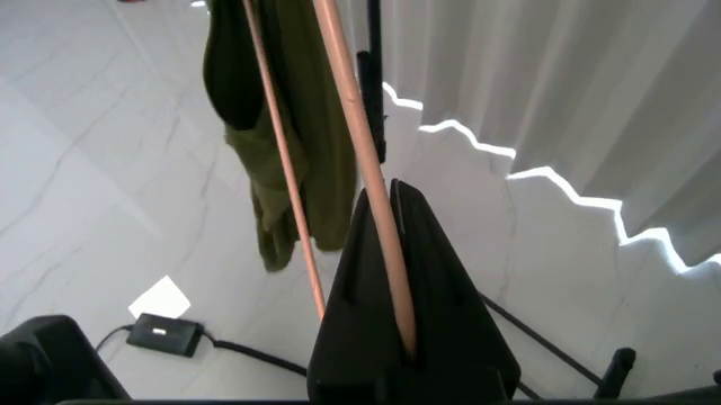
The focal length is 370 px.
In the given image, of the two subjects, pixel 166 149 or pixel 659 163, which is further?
pixel 166 149

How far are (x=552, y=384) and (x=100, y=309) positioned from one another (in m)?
1.417

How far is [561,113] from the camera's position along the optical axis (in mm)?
1152

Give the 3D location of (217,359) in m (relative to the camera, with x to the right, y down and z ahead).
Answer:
(-0.426, 0.479, 1.096)

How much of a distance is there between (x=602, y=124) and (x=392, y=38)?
807 mm

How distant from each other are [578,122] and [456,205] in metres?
0.471

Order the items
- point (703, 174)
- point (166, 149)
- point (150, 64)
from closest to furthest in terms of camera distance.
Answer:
1. point (703, 174)
2. point (166, 149)
3. point (150, 64)

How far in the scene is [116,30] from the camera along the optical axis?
87.71 inches

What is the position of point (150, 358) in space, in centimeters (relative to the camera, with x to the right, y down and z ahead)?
(-63.9, 48.1, 110.3)

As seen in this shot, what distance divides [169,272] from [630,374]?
1.455 metres

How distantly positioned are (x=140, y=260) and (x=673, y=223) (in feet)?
5.830

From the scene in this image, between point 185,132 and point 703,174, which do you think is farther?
point 185,132

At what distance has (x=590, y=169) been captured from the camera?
1.198 m

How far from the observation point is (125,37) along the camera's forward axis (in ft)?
7.118

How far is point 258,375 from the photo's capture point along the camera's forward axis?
1065mm

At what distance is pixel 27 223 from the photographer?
1413 mm

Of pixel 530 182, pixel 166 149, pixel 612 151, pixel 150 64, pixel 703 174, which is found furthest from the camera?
pixel 150 64

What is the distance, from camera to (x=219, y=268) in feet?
4.170

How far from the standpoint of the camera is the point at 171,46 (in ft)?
6.843

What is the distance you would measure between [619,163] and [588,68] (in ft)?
1.072

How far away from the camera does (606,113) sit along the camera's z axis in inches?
41.29

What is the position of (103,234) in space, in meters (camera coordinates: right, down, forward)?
(-0.971, 0.123, 1.366)

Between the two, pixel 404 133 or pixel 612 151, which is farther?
pixel 404 133
